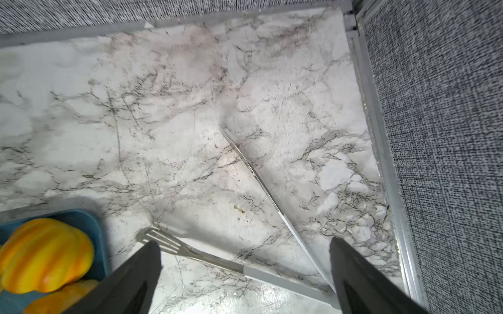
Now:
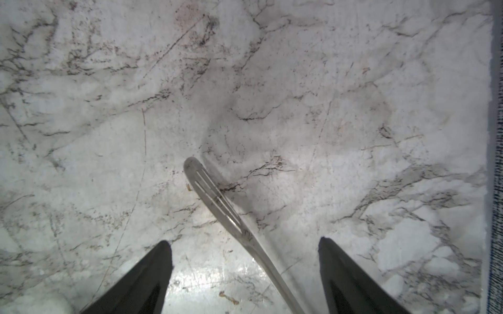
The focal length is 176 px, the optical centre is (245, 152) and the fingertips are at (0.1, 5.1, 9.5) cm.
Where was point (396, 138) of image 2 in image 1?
[318, 117]
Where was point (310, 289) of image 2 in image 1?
[284, 203]
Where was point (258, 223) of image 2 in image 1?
[252, 164]
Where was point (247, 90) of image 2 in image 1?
[242, 98]
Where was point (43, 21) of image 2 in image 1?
[151, 74]
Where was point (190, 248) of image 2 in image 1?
[217, 179]
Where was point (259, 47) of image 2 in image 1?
[246, 79]
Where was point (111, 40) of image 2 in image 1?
[180, 80]
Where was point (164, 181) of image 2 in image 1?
[203, 143]
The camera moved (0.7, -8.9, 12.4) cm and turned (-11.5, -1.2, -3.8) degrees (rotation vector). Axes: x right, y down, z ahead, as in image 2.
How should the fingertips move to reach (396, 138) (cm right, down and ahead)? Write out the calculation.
In image 1: (318, 117)
Lens distortion: small
Without the rotation = (318, 117) rotated by (11.5, 1.2, 3.8) degrees = (331, 83)
Parallax in x = 331 − 396 = -65 px
Pixels from centre = 331 − 245 = 86 px
Depth = (focal length × move right − pixels from centre × move ahead) / parallax = (176 × 0.7 − 86 × 12.4) / (-65) = (123.2 − 1066.4) / (-65) = -943.2 / (-65) = 14.5 cm
Right of the camera = (x − centre x) × depth / focal length = (396 − 245) × 14.5 / 176 = 12.4 cm
Down from the camera = (y − centre y) × depth / focal length = (138 − 152) × 14.5 / 176 = -1.2 cm
Offset = (right, down, depth) − fingertips = (12.4, -1.2, 14.5) − (0.1, 5.1, 9.5) = (12.3, -6.3, 5.0) cm
Is that point where the fingertips would close? no
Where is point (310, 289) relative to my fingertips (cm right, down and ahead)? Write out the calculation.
In image 1: (284, 203)
Lens distortion: small
Without the rotation = (284, 203) rotated by (11.5, 1.2, 3.8) degrees = (284, 169)
Parallax in y = 169 − 289 = -120 px
Pixels from centre = 169 − 152 = 17 px
Depth = (focal length × move down − pixels from centre × move ahead) / parallax = (176 × (-8.9) − 17 × 12.4) / (-120) = (-1566.4 − 210.8) / (-120) = -1777.2 / (-120) = 14.8 cm
Right of the camera ≈ 5.5 cm
Down from the camera ≈ 10.8 cm
Offset = (right, down, depth) − fingertips = (5.5, 10.8, 14.8) − (0.1, 5.1, 9.5) = (5.4, 5.7, 5.3) cm
Is that point where the fingertips would close? no
